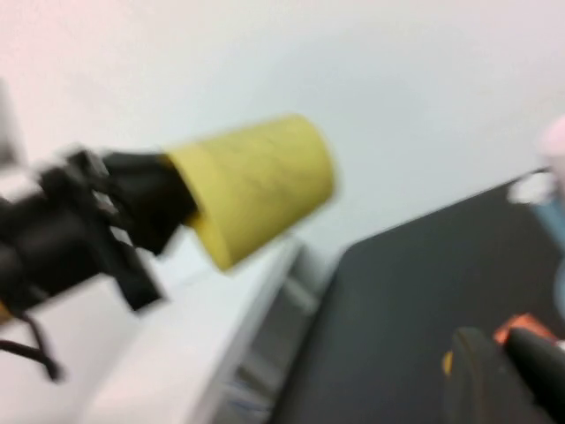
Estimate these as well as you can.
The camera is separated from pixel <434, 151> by 0.706 m.
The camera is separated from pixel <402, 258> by 0.729 m.
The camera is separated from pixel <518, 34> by 0.542 m.
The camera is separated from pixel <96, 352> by 1.456 m.
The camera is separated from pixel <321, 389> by 0.675 m.
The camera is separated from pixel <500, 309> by 0.514 m.
